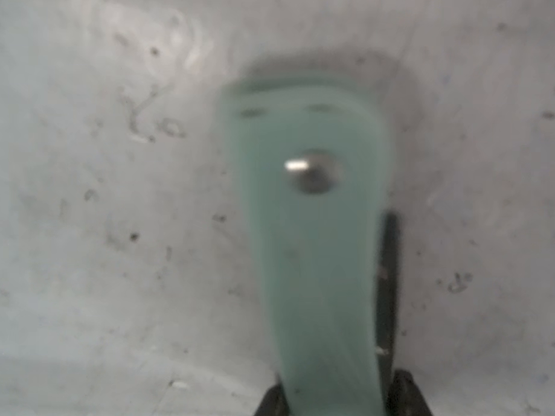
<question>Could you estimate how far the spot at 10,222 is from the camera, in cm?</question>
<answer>8.0cm</answer>
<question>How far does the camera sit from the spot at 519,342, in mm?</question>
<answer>78mm</answer>
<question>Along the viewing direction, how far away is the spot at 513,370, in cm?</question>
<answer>8.3cm</answer>
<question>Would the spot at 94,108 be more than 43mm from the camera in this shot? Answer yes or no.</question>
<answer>Yes</answer>
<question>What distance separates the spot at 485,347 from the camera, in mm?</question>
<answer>80mm</answer>
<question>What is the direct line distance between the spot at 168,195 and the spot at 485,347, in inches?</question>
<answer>2.7in</answer>
